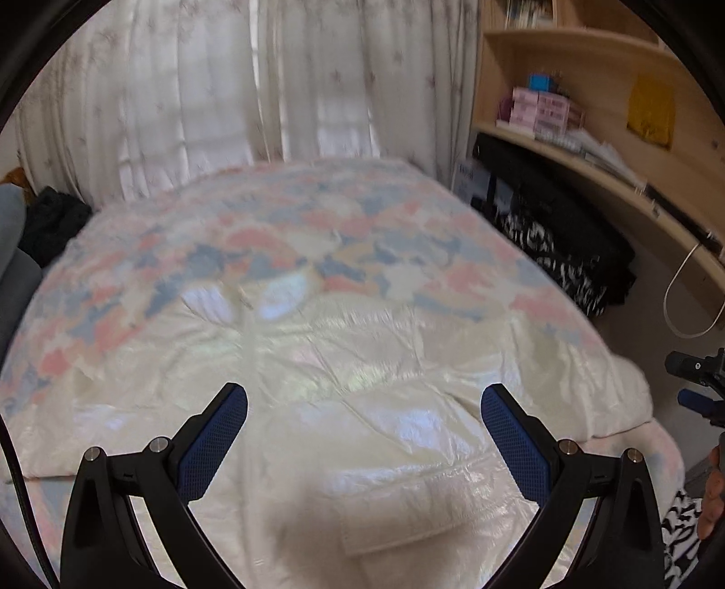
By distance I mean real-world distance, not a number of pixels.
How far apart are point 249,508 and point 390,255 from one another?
492mm

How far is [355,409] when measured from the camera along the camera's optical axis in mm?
300

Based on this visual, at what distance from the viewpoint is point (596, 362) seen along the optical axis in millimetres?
354

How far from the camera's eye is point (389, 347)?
36.6 centimetres

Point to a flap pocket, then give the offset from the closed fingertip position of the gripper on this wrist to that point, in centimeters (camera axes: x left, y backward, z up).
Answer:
[431, 508], offset (-6.6, -7.9, -15.6)

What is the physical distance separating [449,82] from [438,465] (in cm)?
129.6

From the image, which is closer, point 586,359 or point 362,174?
point 586,359

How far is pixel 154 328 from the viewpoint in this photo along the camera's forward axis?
343 millimetres

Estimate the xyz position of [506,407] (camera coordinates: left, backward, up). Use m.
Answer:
(-0.053, -0.087, -0.037)

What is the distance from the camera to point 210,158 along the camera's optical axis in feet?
3.300

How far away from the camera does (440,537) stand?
18.6 cm

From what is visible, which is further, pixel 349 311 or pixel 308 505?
pixel 349 311

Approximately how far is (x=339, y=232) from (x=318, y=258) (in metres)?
0.104

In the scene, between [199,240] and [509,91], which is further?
[509,91]

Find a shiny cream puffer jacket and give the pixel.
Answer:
[345, 399]

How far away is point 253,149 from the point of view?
1.046 meters

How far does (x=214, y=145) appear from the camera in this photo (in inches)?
37.99

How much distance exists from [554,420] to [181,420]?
17.86 inches

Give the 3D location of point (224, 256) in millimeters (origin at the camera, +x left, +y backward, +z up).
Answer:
(297, -545, 109)
